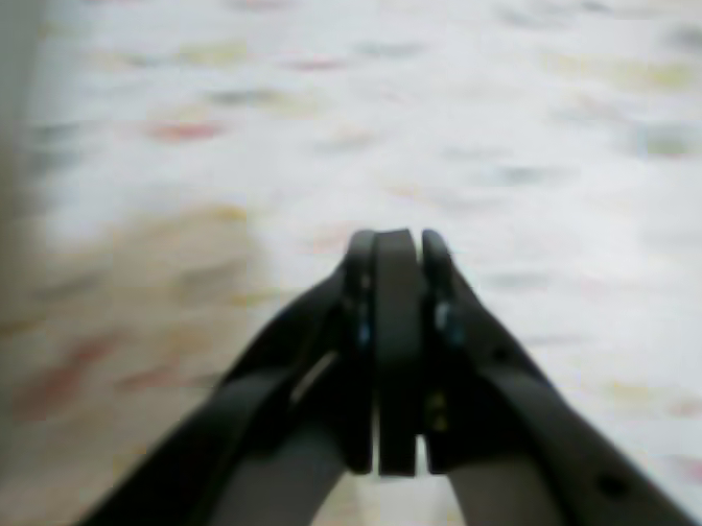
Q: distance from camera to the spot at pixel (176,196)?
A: Its depth is about 20.7 cm.
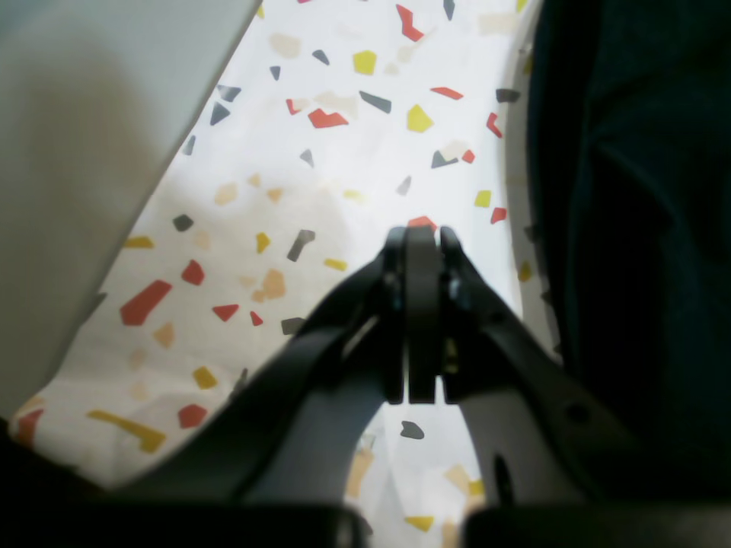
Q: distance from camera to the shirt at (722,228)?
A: Its depth is about 15.1 cm.
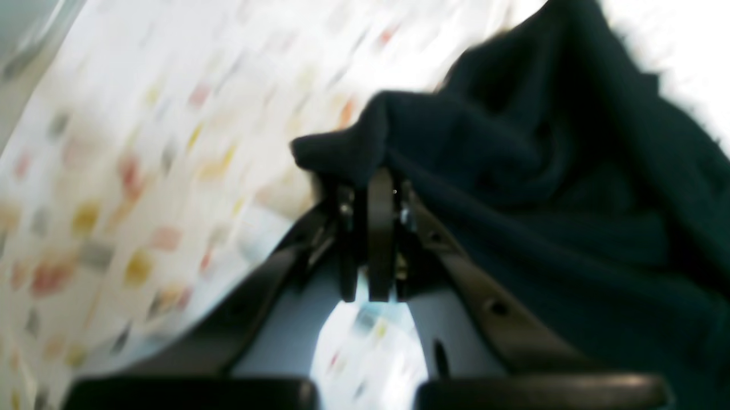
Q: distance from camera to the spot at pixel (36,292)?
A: Its depth is about 14.9 cm.
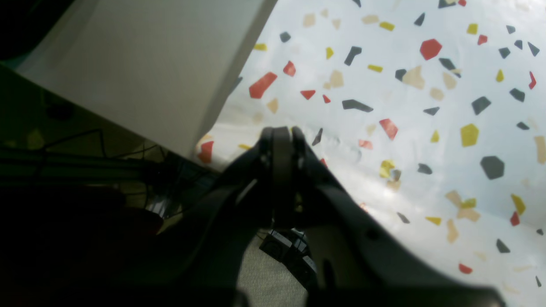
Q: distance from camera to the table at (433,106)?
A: Its depth is about 15.2 cm.
